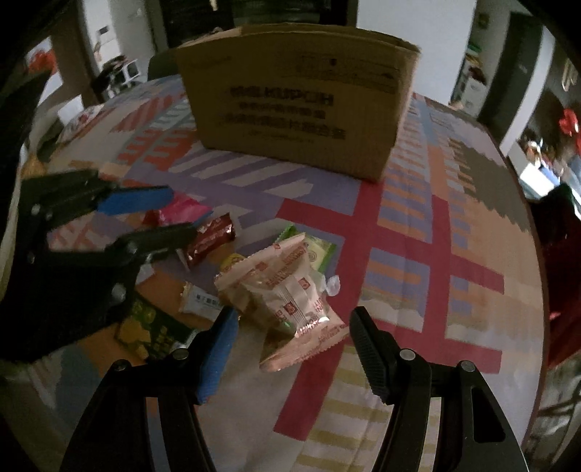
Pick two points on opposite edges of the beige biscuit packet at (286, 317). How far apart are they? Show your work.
Actual size ≈ 7.7 cm
Opposite edges: (256, 252), (306, 359)
Apparent size = √((306 − 256)² + (359 − 252)²) = 118 px
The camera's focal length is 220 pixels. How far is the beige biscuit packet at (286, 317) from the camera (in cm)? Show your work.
Depth = focal length × actual size / apparent size = 220 × 7.7 / 118 = 14.4 cm
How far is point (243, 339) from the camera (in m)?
0.16
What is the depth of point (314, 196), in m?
0.22
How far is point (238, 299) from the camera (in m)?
0.14
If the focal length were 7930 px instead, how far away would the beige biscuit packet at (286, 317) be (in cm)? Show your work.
Depth = focal length × actual size / apparent size = 7930 × 7.7 / 118 = 517.5 cm
